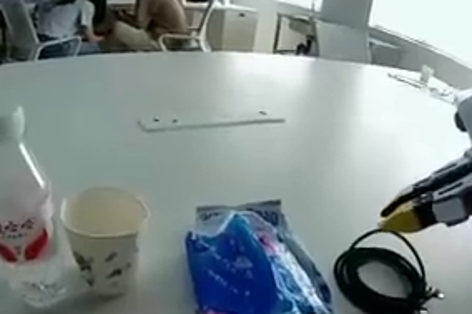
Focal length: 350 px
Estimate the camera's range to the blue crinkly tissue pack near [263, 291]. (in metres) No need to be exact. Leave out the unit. 0.29
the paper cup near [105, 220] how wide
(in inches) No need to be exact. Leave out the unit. 2
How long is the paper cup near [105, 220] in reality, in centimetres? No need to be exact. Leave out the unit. 9
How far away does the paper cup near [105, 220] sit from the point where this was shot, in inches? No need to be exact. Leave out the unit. 12
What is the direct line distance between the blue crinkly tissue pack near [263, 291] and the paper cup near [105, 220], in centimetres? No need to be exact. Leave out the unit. 15
